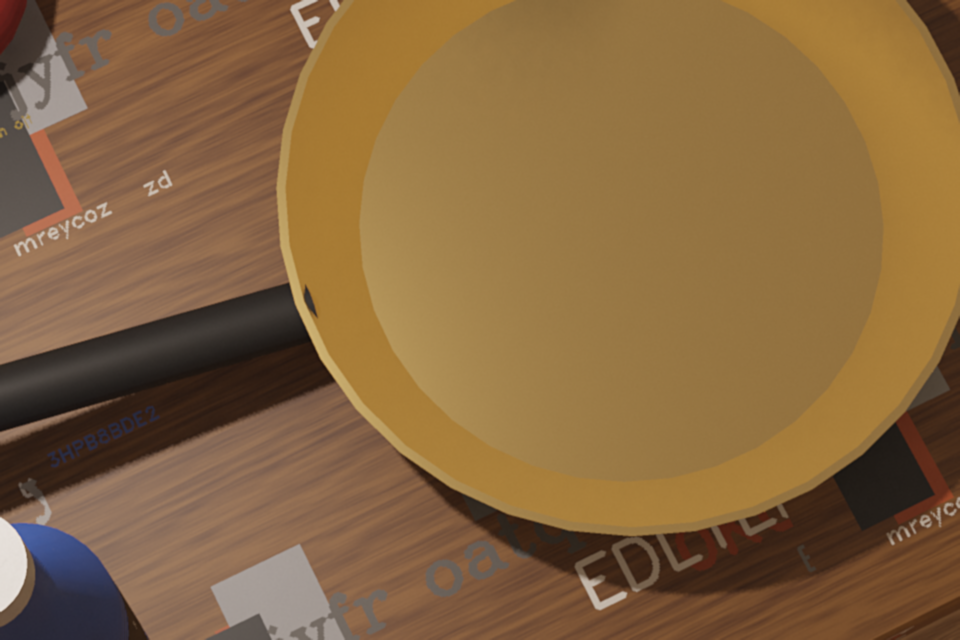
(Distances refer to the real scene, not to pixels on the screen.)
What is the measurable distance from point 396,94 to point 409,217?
0.151ft

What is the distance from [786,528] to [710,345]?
0.07 m

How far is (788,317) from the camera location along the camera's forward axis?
104.7cm

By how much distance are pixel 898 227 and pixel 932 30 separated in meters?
0.08

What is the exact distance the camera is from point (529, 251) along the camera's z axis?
3.451ft

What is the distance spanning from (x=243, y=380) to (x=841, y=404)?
0.21m

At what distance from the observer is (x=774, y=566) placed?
3.371 ft

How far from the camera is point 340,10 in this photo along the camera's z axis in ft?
3.38

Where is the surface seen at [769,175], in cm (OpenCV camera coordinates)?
(10.3, -5.1, 106.0)

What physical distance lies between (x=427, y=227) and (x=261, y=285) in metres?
0.06

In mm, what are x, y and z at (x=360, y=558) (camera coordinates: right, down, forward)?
(-41, 82, 1027)

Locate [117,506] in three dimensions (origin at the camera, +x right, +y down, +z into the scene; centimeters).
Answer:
(-12.6, 6.5, 103.1)

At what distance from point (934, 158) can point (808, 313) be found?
0.229 feet

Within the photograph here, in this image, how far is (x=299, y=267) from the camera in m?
1.01

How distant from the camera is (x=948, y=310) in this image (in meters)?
1.01

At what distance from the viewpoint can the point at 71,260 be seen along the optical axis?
1.05 meters

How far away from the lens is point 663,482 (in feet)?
3.37

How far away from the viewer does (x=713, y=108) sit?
3.499 ft
